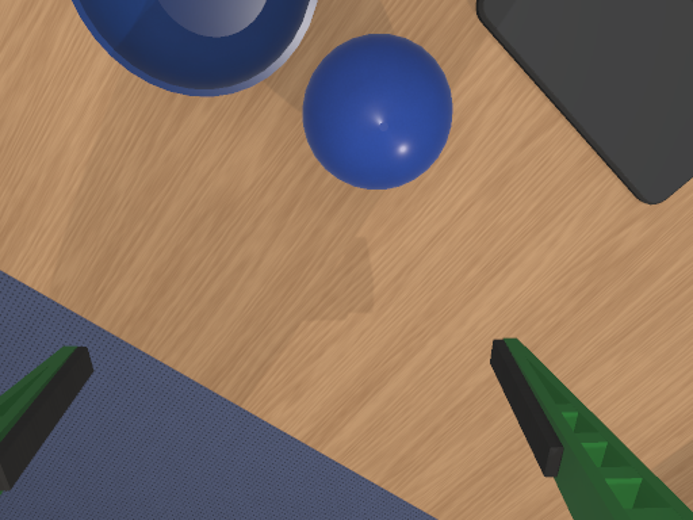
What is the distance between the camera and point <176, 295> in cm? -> 29.3 cm.
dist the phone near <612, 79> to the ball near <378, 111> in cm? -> 13.3 cm.
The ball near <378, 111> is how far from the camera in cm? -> 18.9 cm.
